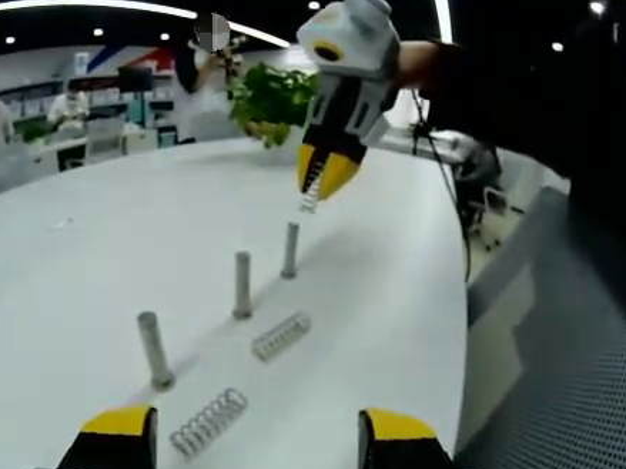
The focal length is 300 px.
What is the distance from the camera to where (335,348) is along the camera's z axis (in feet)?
0.75

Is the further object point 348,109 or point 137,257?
point 137,257

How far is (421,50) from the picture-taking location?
0.843ft

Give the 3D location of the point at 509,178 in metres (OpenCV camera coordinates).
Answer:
(2.482, -0.755, 3.163)

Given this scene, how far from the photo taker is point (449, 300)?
0.32 m

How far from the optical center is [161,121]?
3461mm

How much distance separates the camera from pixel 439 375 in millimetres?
211

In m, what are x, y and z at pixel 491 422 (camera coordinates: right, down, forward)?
(0.143, 0.133, 0.167)

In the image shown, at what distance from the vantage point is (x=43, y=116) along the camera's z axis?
98.08 inches

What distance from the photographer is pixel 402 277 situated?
35.2cm

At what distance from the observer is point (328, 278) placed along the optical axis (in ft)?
1.07

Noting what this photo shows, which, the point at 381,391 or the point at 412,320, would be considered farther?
the point at 412,320

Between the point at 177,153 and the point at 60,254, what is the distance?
886mm

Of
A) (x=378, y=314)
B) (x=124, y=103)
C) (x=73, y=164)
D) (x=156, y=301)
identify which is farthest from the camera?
(x=124, y=103)

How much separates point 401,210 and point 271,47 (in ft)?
16.54

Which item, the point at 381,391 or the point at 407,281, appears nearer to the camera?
the point at 381,391

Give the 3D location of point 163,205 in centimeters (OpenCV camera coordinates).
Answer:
(-26.8, -5.7, 50.0)

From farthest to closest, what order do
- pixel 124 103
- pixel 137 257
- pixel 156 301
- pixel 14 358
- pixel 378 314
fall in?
1. pixel 124 103
2. pixel 137 257
3. pixel 378 314
4. pixel 156 301
5. pixel 14 358

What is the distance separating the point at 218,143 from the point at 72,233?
3.608 feet

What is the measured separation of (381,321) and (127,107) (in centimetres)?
416.9

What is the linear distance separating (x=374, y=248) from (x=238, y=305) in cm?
23.2

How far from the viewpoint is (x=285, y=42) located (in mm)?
4339

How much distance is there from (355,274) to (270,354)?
0.16 meters
